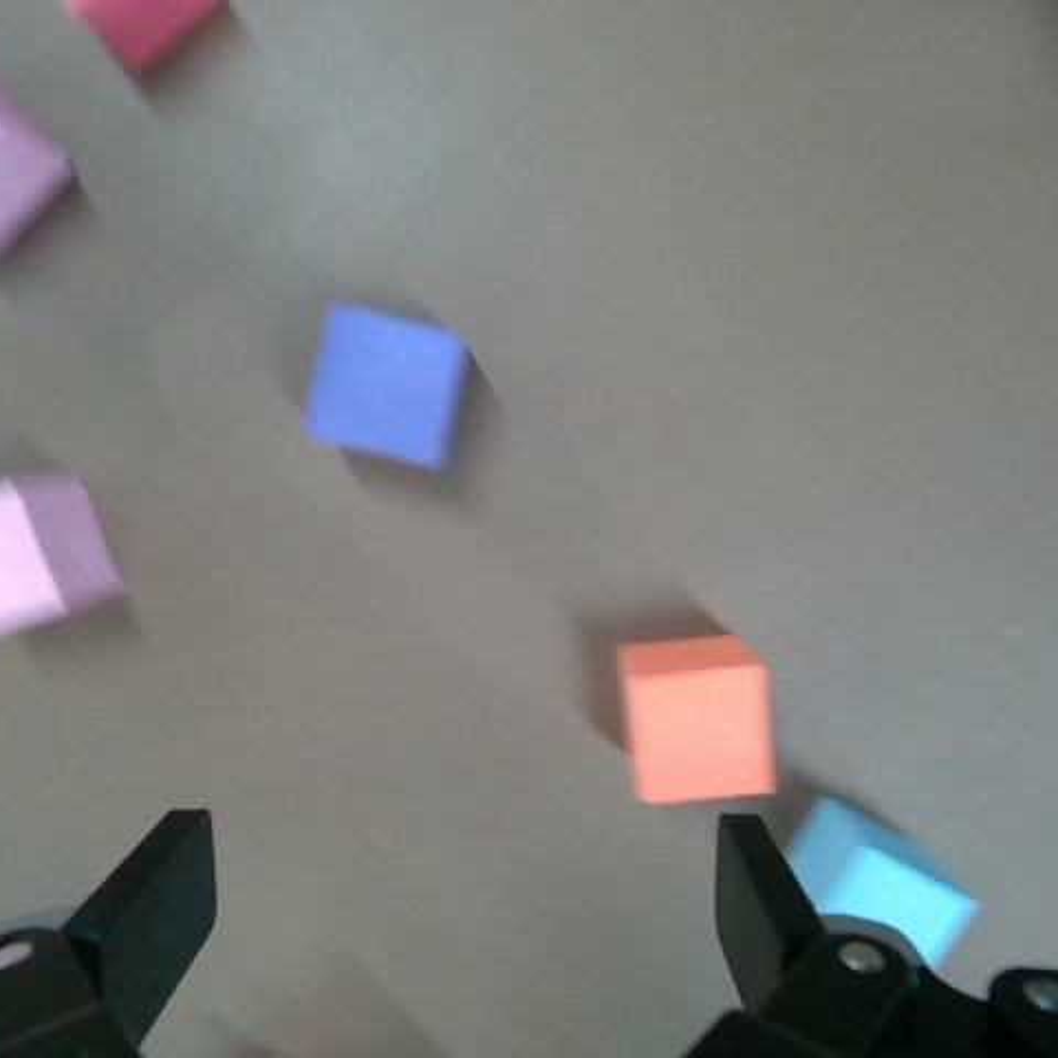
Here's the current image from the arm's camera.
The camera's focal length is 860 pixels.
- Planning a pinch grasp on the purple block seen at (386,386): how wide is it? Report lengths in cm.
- Just about 6.9 centimetres.
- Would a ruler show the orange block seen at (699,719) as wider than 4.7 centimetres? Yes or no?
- yes
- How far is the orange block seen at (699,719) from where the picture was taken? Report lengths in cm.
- 39.4 centimetres.
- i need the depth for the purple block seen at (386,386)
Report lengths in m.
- About 0.381 metres from the camera.
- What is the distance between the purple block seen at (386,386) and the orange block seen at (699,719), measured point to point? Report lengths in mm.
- They're about 208 millimetres apart.
